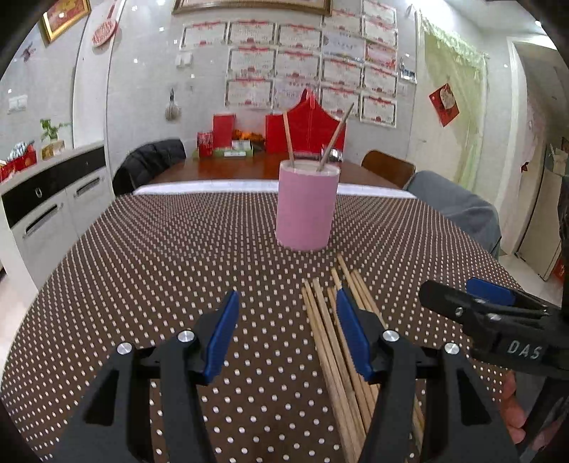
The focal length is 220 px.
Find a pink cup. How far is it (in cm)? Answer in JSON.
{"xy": [307, 192], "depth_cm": 26.3}
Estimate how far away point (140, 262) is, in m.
0.246
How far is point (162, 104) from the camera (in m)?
0.969
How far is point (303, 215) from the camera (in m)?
0.280
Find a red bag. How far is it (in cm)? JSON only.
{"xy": [313, 127], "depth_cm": 101.0}
